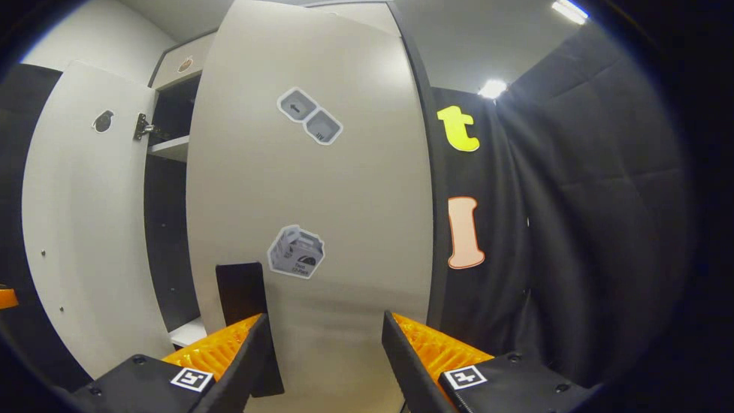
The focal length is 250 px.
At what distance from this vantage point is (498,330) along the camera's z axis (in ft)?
2.767

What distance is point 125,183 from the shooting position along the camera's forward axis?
325mm

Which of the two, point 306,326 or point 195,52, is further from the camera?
point 195,52

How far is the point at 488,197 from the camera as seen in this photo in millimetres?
981

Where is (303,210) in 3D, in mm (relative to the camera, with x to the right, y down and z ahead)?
(-62, 4, 228)

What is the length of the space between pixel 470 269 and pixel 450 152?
0.565 m

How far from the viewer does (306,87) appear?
236mm

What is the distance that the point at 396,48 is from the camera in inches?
10.15

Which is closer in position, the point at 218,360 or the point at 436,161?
the point at 218,360

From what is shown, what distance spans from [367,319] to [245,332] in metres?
0.151

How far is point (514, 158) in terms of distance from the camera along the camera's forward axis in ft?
3.265

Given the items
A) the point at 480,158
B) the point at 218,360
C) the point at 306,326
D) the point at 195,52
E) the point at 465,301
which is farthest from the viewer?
the point at 480,158

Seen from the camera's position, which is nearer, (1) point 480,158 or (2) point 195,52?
(2) point 195,52

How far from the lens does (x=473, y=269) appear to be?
89.3 centimetres

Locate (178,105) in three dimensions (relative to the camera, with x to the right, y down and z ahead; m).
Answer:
(-0.493, -0.329, 0.444)

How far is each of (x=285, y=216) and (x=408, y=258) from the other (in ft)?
0.446

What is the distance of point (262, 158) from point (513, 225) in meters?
1.063

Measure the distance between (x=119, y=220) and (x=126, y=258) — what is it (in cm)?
10.1

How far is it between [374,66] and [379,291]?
298mm

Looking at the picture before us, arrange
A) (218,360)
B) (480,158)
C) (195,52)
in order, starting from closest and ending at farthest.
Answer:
(218,360) < (195,52) < (480,158)

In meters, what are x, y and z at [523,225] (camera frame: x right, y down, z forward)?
(0.721, 0.086, 0.921)

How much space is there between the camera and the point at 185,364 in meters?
0.061

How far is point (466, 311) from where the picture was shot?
867 mm
